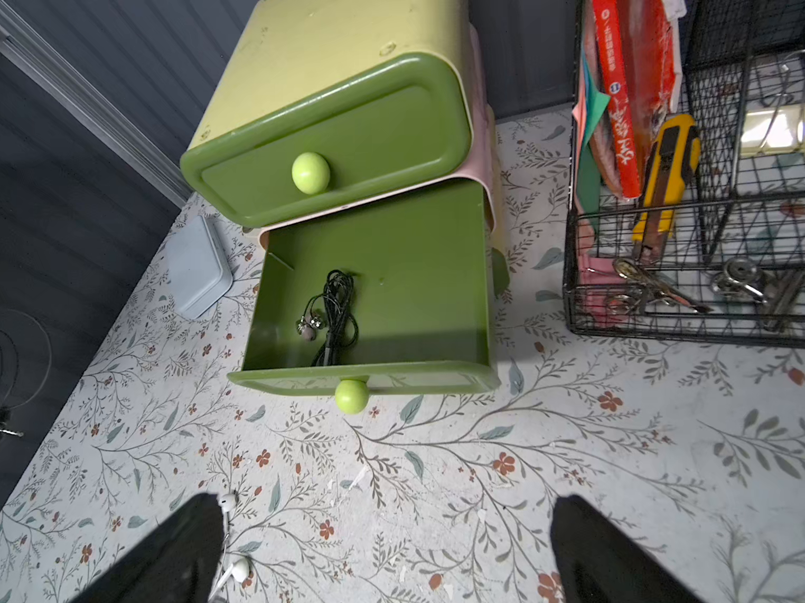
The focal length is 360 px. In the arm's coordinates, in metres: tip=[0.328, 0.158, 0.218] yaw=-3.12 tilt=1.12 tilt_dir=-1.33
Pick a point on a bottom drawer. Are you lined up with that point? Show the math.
Bottom drawer: at (407, 242)
Where the gripper would land, going straight down: (512, 552)
Error right in the picture ≈ -0.036 m
Error up in the picture ≈ 0.210 m
Picture right, in the arm's axes = (cos(yaw), sin(yaw)) = (cos(-3.12), sin(-3.12)) = (-1.000, -0.022)
Picture up, in the arm's axes = (-sin(yaw), cos(yaw)) = (0.022, -1.000)
Move = error right * picture right + error up * picture up = -0.036 * (-1.000, -0.022) + 0.210 * (0.022, -1.000) = (0.041, -0.209) m
Goal = tip + move = (0.328, 0.158) + (0.041, -0.209) = (0.369, -0.051) m
Distance to move = sqrt(0.041^2 + (-0.209)^2) = 0.213 m
Lined up (within 0.02 m)? 0.213 >= 0.02, so no
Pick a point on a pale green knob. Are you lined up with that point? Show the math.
Pale green knob: at (312, 174)
Where the gripper would land, going straight down: (512, 552)
Error right in the picture ≈ -0.056 m
Error up in the picture ≈ 0.174 m
Picture right, in the arm's axes = (cos(yaw), sin(yaw)) = (cos(-3.12), sin(-3.12)) = (-1.000, -0.022)
Picture up, in the arm's axes = (-sin(yaw), cos(yaw)) = (0.022, -1.000)
Move = error right * picture right + error up * picture up = -0.056 * (-1.000, -0.022) + 0.174 * (0.022, -1.000) = (0.060, -0.173) m
Goal = tip + move = (0.328, 0.158) + (0.060, -0.173) = (0.388, -0.015) m
Distance to move = sqrt(0.060^2 + (-0.173)^2) = 0.183 m
Lined up (within 0.02 m)? 0.183 >= 0.02, so no
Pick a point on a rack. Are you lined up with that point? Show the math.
Rack: at (773, 220)
Where the gripper would land, going straight down: (512, 552)
Error right in the picture ≈ 0.239 m
Error up in the picture ≈ 0.204 m
Picture right, in the arm's axes = (cos(yaw), sin(yaw)) = (cos(-3.12), sin(-3.12)) = (-1.000, -0.022)
Picture up, in the arm's axes = (-sin(yaw), cos(yaw)) = (0.022, -1.000)
Move = error right * picture right + error up * picture up = 0.239 * (-1.000, -0.022) + 0.204 * (0.022, -1.000) = (-0.235, -0.209) m
Goal = tip + move = (0.328, 0.158) + (-0.235, -0.209) = (0.093, -0.051) m
Distance to move = sqrt((-0.235)^2 + (-0.209)^2) = 0.314 m
Lined up (within 0.02 m)? 0.314 >= 0.02, so no
